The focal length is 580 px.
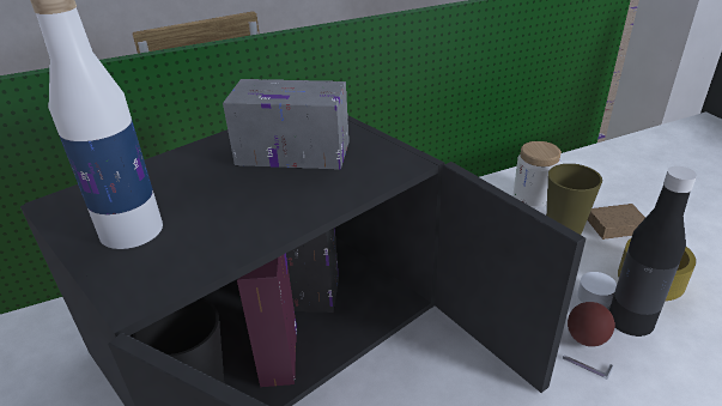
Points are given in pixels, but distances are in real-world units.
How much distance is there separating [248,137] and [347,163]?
11.6cm

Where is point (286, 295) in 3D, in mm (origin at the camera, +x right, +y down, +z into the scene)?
(-86, 107, 667)

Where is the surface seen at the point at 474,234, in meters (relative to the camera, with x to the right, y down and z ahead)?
(0.132, 0.036, 0.664)

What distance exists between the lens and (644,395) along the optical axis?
0.660m

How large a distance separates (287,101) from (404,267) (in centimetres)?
29.9

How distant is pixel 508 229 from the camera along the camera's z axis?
0.614 m

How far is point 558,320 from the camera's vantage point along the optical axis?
23.54 inches

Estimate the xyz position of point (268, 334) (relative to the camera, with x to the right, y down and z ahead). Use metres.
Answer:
(-0.101, 0.145, 0.633)

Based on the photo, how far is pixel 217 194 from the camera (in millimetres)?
632

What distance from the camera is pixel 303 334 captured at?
2.460 feet

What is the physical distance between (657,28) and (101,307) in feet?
5.777

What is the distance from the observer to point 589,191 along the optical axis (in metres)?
0.839

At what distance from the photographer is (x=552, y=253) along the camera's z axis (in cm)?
57.1

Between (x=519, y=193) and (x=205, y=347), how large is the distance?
60.3 cm

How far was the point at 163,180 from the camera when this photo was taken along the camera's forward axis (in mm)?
660

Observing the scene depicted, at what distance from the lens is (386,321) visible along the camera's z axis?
2.505 ft
